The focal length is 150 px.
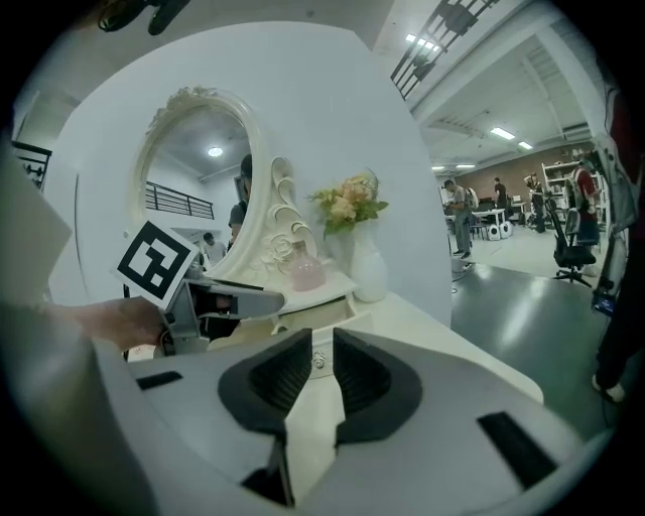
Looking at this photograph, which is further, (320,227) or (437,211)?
(437,211)

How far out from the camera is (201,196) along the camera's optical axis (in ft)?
7.633

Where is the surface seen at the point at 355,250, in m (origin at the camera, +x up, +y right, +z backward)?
(0.012, 0.079, -0.368)

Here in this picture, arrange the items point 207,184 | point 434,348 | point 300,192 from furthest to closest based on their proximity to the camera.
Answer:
point 207,184
point 300,192
point 434,348

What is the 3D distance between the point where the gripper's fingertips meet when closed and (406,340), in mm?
197

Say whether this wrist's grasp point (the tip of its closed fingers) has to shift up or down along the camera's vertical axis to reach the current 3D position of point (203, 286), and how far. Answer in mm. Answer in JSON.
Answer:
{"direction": "up", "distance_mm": 23}

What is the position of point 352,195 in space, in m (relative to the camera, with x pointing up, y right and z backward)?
(0.127, 0.062, -0.304)

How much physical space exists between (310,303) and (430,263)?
1.515 feet

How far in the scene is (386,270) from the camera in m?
0.358

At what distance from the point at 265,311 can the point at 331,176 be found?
0.377m

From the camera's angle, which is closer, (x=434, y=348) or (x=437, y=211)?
(x=434, y=348)

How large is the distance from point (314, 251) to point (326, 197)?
0.138 m

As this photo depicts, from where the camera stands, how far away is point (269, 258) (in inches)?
14.63

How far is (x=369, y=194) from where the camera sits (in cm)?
30.6

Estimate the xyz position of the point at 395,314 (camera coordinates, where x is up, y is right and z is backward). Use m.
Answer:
(-0.123, 0.150, -0.286)

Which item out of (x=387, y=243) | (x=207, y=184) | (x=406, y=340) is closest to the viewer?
(x=406, y=340)

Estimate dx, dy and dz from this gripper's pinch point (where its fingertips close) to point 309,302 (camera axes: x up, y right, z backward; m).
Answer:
(-0.031, -0.016, -0.155)

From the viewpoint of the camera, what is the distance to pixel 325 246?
0.415m

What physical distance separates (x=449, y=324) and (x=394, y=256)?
18.59 inches

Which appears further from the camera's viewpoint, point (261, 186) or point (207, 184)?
point (207, 184)

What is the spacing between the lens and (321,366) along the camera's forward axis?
168 millimetres

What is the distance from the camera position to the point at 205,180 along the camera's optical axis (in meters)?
2.292

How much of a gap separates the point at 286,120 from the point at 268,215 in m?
0.302

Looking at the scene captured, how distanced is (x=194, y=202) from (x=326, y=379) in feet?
11.482

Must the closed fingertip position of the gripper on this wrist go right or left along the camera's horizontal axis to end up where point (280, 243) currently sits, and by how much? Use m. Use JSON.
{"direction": "left", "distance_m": 0.094}

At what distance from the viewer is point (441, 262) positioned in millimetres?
484

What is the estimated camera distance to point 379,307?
0.328 m
